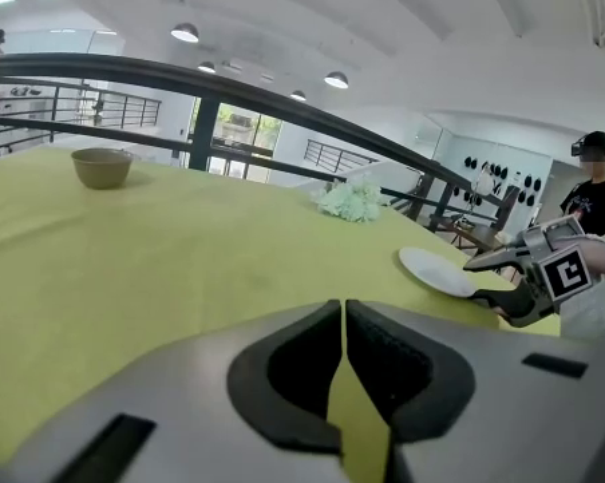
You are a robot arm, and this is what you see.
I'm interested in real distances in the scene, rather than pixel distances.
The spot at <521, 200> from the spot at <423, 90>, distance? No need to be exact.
around 302 cm
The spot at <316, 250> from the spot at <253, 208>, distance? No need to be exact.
around 16 cm
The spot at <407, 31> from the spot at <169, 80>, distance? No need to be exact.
around 420 cm
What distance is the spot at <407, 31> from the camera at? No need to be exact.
around 204 cm
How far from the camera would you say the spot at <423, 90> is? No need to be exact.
around 258 cm
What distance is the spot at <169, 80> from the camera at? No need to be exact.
around 43 cm
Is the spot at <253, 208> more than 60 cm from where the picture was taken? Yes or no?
no
